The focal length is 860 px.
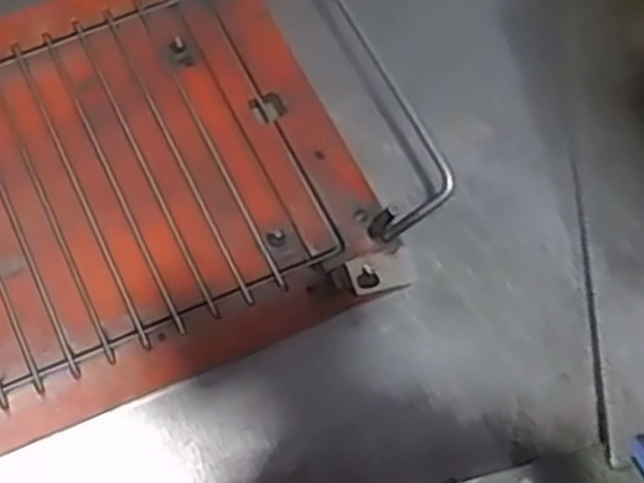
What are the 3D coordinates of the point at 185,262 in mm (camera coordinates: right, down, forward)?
(-75, 11, 468)

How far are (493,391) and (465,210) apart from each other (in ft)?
0.333

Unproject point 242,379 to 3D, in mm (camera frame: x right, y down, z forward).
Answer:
(-44, 72, 463)

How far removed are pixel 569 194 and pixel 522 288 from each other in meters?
0.064

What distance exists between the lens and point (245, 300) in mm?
468

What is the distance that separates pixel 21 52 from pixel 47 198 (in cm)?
9.7

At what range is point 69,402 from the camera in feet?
1.405

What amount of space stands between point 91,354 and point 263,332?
9.1 cm

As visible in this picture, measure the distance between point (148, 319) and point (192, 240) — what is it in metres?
0.051

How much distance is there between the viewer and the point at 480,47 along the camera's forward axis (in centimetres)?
55.0

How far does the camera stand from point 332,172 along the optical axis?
50.6 centimetres

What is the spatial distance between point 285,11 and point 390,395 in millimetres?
242

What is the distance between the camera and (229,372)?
46.1 centimetres

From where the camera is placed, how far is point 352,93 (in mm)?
545

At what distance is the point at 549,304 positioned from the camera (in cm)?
52.1

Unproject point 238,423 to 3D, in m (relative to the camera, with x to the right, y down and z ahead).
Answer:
(-0.046, 0.095, 0.459)

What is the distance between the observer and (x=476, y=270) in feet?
1.690

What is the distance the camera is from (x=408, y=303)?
502mm
